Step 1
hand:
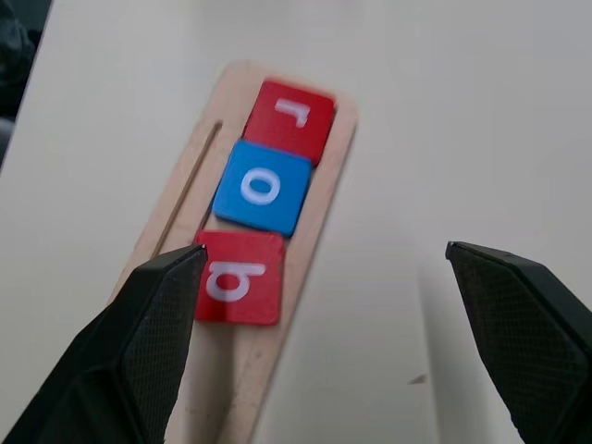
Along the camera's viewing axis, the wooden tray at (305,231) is 0.136 metres out.
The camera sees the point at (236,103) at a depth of 0.153 metres.
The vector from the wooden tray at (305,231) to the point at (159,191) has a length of 0.058 metres.
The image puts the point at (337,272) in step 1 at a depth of 0.136 metres.
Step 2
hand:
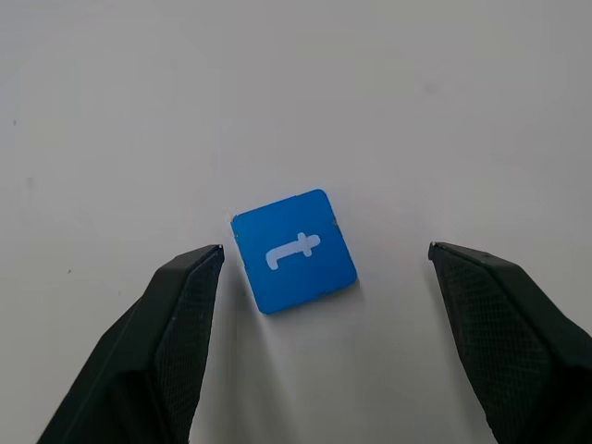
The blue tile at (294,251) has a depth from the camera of 0.101 metres.
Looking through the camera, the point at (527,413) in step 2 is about 0.063 metres away.
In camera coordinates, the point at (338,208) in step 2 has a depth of 0.118 metres.
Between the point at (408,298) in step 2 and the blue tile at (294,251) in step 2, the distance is 0.037 metres.
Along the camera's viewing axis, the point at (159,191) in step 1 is 0.139 metres out.
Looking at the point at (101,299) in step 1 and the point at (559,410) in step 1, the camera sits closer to the point at (559,410) in step 1.
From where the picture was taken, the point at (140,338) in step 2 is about 0.062 metres away.
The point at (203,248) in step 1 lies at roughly 0.099 metres from the camera.
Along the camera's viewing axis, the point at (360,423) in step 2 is 0.098 metres out.
